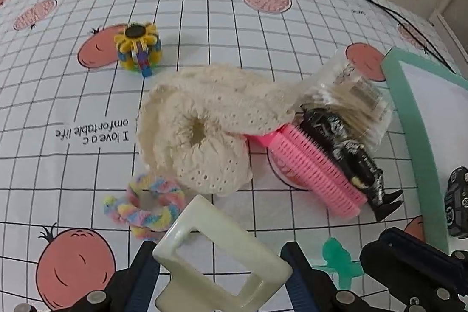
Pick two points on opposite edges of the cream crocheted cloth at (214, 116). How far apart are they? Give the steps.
Real size: about 7.8 cm
Edges: (189, 187), (233, 66)
Apparent size = sqrt((233 - 189)^2 + (187 - 66)^2) = 129 px
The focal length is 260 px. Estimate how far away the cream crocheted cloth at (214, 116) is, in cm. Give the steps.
Distance from the camera = focal length * real size / apparent size = 260 * 7.8 / 129 = 15.7 cm
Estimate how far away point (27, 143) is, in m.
0.186
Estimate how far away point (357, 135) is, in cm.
18.9
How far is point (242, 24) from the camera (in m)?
0.245
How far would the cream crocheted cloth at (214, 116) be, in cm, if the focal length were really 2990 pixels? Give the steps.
Distance from the camera = focal length * real size / apparent size = 2990 * 7.8 / 129 = 180.8 cm
